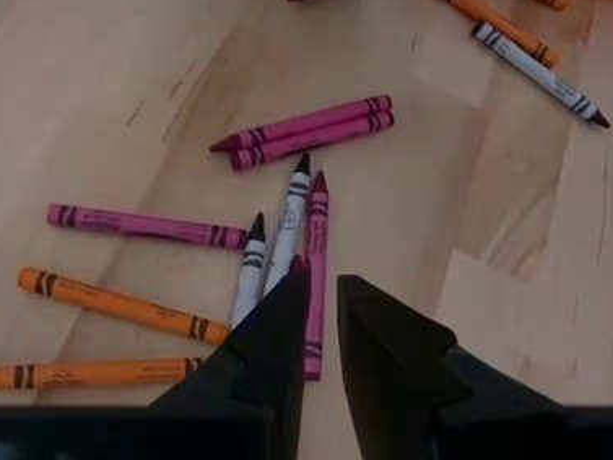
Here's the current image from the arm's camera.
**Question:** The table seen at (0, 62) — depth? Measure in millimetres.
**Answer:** 220

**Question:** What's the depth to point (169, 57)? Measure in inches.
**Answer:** 9.5

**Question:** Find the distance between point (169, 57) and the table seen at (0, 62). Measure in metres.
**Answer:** 0.073

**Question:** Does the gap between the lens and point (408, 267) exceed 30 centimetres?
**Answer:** no

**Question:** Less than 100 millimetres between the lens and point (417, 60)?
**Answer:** no

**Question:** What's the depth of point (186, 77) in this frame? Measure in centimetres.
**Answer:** 24.1

